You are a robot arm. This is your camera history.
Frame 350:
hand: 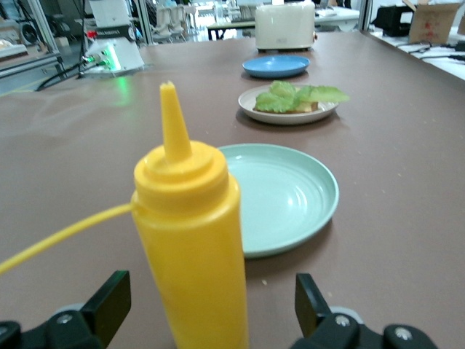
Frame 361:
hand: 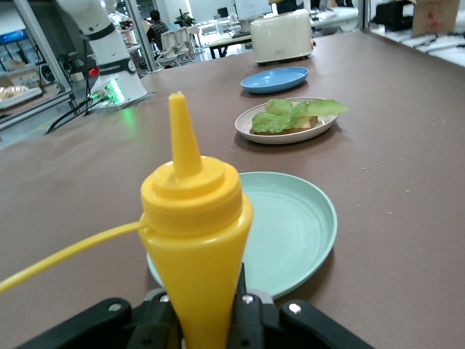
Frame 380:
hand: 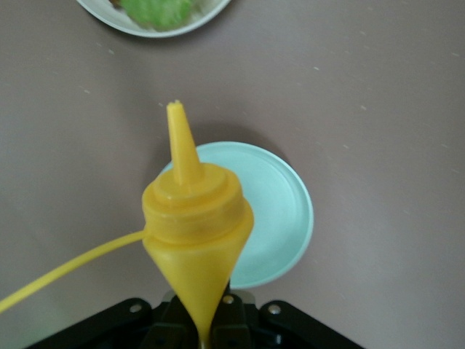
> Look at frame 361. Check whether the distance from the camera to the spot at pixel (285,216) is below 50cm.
Yes
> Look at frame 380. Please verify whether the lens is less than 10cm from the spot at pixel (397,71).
No
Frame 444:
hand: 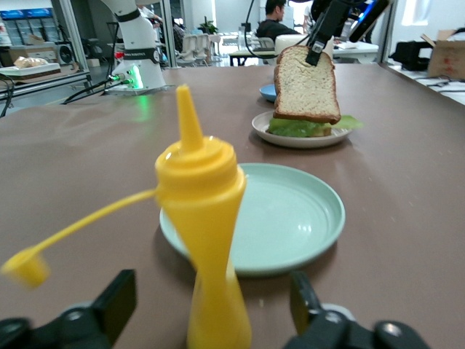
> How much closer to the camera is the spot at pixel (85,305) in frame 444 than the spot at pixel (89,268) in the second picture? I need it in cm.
9.6
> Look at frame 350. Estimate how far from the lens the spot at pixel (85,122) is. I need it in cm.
60.1
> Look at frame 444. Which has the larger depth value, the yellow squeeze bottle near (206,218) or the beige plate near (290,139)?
beige plate
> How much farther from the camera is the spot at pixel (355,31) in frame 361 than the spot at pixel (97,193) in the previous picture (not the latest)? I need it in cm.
110.9
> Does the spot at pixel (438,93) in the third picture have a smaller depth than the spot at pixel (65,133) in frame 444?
Yes
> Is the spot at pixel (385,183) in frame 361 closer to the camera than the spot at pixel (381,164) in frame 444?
Yes
